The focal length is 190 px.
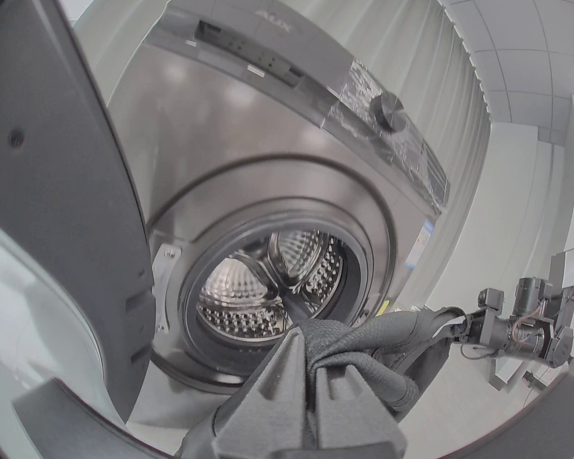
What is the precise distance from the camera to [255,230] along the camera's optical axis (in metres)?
0.211

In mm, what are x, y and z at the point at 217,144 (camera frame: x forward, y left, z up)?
(166, 68, 81)

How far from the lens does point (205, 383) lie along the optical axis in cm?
26.8

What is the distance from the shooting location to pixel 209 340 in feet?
0.929

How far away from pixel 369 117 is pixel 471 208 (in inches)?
100.31

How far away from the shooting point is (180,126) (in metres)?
0.149

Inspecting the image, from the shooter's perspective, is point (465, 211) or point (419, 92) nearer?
point (419, 92)

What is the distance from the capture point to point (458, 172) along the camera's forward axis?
1262 millimetres

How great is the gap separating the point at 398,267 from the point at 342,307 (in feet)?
0.486

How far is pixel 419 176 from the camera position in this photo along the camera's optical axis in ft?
0.867

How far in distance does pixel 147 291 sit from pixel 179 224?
75mm

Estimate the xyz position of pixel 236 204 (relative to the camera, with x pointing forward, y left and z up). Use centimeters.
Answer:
(20.1, 5.6, 2.7)

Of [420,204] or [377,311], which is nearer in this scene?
[420,204]

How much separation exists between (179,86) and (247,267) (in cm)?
48.2

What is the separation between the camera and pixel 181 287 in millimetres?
204

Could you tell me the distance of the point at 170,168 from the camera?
159mm

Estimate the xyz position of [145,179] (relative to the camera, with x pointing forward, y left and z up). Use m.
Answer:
(0.154, 0.137, 0.047)

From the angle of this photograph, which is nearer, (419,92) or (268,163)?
(268,163)

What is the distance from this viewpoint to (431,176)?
11.25 inches

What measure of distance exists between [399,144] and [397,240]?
0.175 metres

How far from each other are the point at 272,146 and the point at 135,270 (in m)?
0.167

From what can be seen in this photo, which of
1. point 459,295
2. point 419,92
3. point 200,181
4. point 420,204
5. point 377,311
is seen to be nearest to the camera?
point 200,181

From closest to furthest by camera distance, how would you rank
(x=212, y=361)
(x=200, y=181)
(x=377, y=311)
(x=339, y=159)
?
1. (x=200, y=181)
2. (x=339, y=159)
3. (x=212, y=361)
4. (x=377, y=311)
